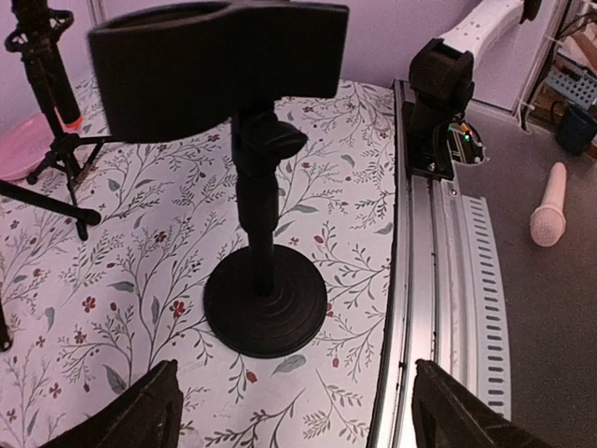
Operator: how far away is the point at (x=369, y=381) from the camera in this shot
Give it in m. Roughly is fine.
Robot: about 0.23 m
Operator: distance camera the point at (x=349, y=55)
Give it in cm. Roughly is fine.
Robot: about 60 cm
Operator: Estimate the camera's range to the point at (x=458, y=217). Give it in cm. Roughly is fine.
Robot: about 35 cm
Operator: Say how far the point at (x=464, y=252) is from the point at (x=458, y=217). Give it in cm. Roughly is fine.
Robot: about 5 cm
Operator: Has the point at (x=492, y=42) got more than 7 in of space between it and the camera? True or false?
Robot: true
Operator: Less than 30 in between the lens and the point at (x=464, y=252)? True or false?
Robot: true
